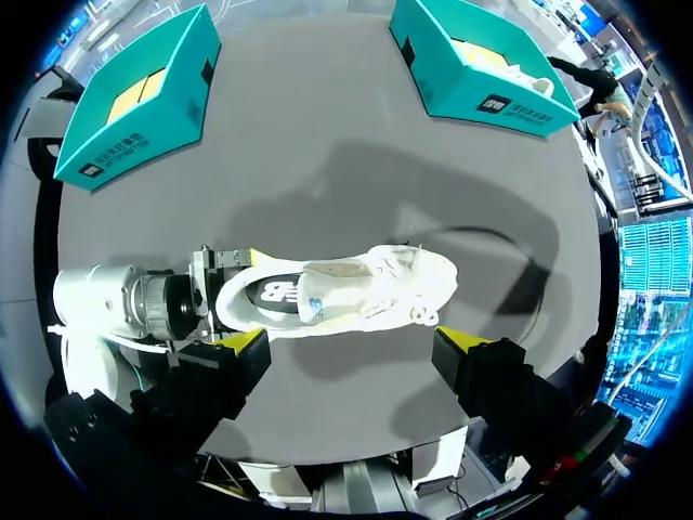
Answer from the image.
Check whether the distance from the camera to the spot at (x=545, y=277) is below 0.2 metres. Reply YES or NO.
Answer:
NO
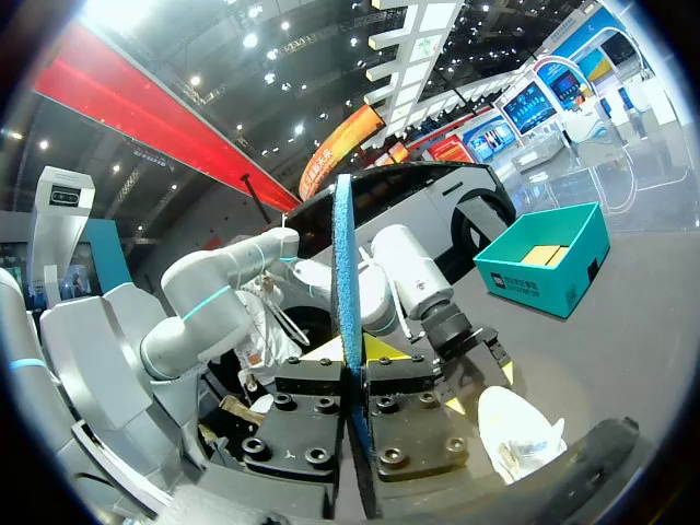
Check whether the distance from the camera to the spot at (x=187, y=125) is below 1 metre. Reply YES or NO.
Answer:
NO
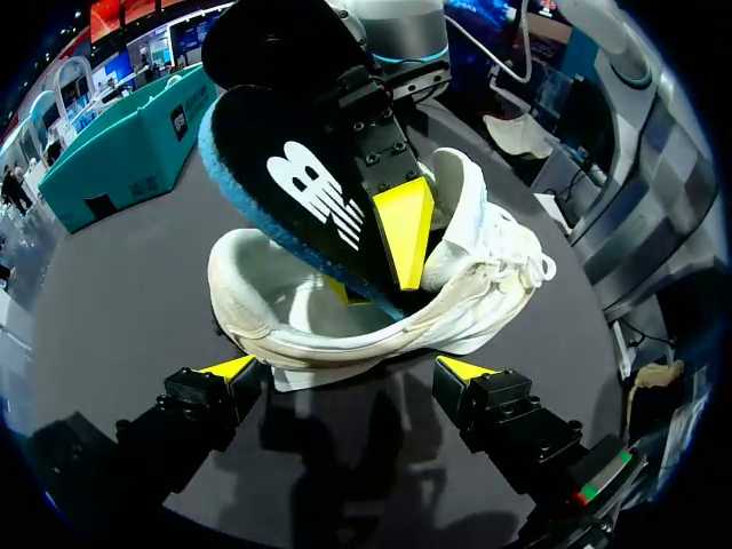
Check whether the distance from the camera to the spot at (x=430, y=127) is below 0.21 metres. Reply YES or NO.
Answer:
NO
